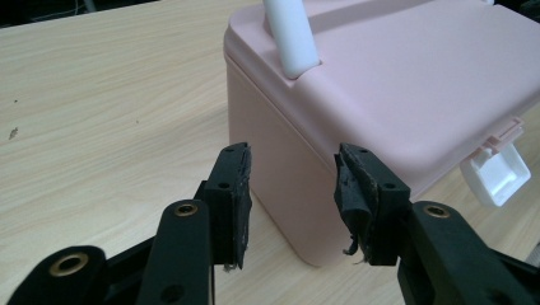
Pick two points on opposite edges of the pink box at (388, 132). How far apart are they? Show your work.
True size ≈ 18.3 cm
Endpoints: (231, 132), (499, 132)
Size in the image = 499 − 231 = 268 px
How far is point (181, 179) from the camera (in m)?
0.266
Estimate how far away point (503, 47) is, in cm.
19.1
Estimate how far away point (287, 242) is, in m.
0.240
